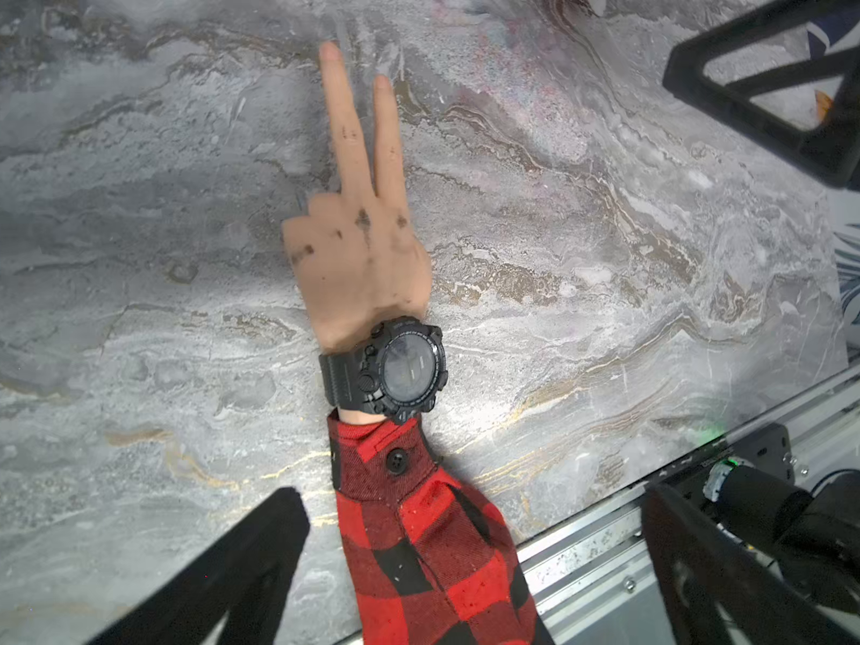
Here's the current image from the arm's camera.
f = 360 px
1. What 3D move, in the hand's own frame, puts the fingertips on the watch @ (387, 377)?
Left 46 millimetres, down 30 millimetres, forward 93 millimetres.
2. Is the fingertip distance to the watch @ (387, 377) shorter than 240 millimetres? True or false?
True.
